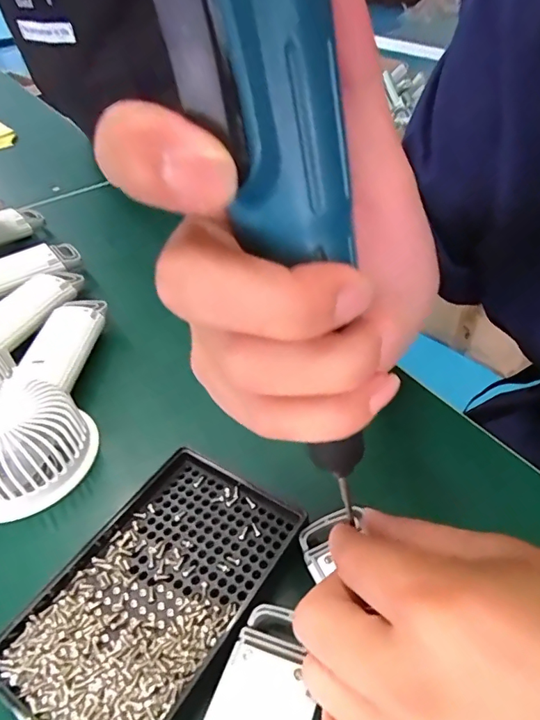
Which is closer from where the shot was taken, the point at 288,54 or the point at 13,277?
the point at 288,54

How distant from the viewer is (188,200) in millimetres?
105

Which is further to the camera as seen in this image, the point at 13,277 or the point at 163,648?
the point at 13,277

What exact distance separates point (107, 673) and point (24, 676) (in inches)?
1.45

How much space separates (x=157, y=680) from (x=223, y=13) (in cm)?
22.7

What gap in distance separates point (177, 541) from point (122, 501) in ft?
0.243

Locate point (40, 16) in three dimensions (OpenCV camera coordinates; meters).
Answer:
(-0.218, -0.326, 0.499)

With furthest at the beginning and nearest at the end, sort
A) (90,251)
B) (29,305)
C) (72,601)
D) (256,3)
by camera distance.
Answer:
(90,251) → (29,305) → (72,601) → (256,3)

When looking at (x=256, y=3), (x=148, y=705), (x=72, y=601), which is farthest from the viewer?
(x=72, y=601)

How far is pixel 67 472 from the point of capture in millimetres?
292

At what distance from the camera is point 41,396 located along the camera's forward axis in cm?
30.6

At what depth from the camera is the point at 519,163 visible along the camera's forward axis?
0.860 ft

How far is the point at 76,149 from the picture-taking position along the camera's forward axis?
3.936 feet

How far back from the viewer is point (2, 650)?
0.211 meters

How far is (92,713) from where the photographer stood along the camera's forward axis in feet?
0.609

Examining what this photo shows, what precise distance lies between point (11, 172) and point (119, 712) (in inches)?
46.20

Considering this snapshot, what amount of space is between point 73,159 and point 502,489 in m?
1.236

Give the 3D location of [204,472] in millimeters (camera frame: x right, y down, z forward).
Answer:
(-38, 68, 276)

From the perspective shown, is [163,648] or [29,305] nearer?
[163,648]

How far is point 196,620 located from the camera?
212 mm

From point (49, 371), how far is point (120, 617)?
0.174m

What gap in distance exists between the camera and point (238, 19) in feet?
0.311

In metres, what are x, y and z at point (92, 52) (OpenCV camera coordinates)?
(-0.174, -0.301, 0.508)
